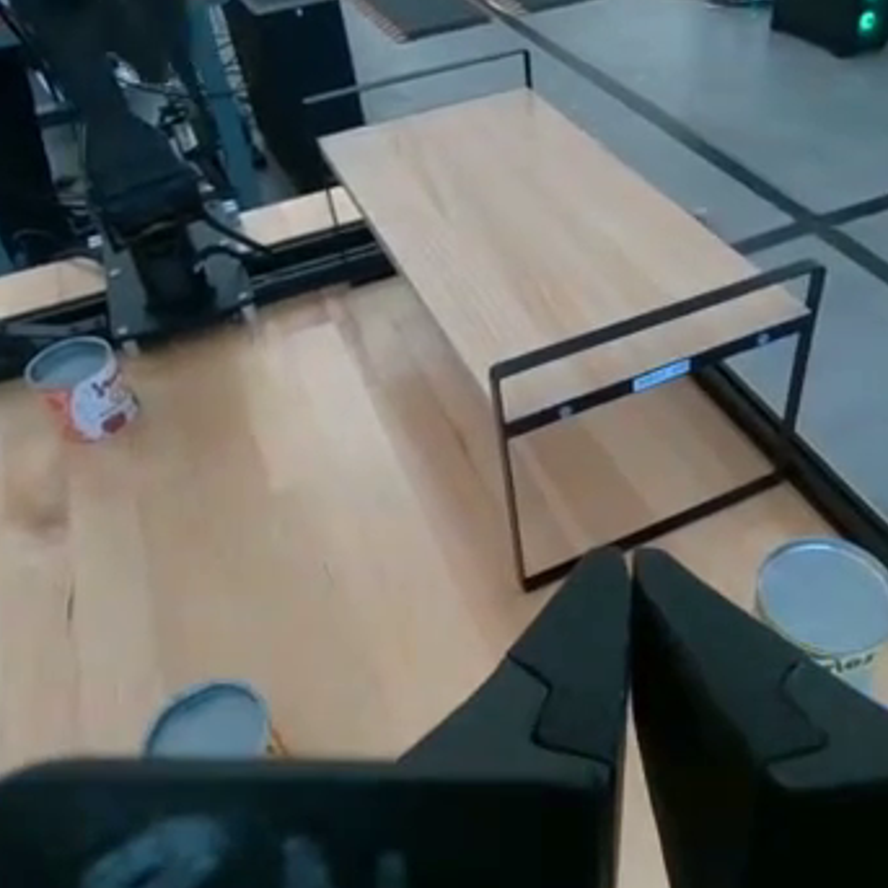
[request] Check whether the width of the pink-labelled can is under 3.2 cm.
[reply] Nope
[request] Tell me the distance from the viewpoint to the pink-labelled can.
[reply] 64.4 cm
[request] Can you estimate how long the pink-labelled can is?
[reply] 8.4 cm
